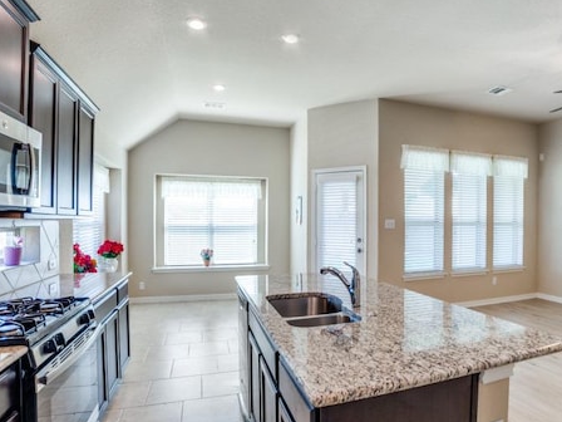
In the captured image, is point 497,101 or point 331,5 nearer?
point 331,5

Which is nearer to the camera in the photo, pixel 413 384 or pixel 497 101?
pixel 413 384

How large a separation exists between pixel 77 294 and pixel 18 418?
3.39 feet

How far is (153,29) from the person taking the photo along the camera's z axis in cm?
296

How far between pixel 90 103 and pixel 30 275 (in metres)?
1.34

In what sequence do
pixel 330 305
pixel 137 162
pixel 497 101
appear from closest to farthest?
1. pixel 330 305
2. pixel 497 101
3. pixel 137 162

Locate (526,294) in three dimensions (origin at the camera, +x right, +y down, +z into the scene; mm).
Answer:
(4040, 1373, 5452)

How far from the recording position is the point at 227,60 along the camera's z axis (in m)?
3.58

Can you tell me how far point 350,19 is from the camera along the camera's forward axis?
9.07 feet

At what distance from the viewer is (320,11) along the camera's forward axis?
2.69 meters

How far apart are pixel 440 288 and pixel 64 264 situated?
14.9ft

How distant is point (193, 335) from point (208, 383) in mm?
1219

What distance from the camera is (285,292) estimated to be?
2.17 meters

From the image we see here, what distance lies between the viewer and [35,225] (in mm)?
2757

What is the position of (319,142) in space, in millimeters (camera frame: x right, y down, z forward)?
(552, -938, 4916)

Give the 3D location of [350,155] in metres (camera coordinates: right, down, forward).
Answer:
(0.96, -0.74, 4.73)

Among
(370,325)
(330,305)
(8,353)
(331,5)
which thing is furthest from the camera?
(331,5)

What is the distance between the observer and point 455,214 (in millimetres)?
5040

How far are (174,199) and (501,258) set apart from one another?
17.3ft

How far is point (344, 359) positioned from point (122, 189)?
4905 millimetres

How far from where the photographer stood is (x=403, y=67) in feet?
11.8

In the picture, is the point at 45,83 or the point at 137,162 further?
the point at 137,162

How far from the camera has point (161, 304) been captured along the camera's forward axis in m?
5.55
